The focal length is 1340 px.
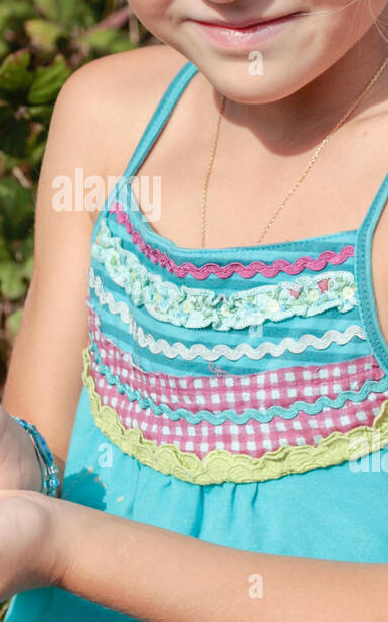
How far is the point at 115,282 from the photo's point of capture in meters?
1.56

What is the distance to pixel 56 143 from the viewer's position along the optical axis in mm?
1730

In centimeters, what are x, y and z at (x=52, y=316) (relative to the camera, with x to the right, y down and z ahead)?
(-18, 1, 168)

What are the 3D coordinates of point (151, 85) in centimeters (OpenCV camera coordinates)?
(-5, -29, 170)

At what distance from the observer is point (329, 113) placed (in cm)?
148

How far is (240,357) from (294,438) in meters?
0.10

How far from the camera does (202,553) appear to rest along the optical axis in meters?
1.29

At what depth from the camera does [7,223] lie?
2383mm

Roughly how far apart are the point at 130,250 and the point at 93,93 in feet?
0.88

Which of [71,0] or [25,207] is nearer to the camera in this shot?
[25,207]

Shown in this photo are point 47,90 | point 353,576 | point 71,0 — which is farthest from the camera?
point 71,0

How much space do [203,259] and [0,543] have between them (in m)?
0.42

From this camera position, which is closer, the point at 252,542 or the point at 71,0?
the point at 252,542

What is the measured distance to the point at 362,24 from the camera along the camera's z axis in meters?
1.33

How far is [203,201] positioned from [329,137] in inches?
6.6

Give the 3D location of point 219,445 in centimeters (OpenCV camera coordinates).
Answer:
(3, 14, 144)

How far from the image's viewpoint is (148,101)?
1678mm

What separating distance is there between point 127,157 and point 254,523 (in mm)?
494

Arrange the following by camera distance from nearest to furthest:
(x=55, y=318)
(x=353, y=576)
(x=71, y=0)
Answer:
(x=353, y=576), (x=55, y=318), (x=71, y=0)

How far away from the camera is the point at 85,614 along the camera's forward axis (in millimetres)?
1514

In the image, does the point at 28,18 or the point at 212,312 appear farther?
the point at 28,18

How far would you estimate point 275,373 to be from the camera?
55.7 inches

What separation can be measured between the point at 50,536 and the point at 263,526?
268 mm
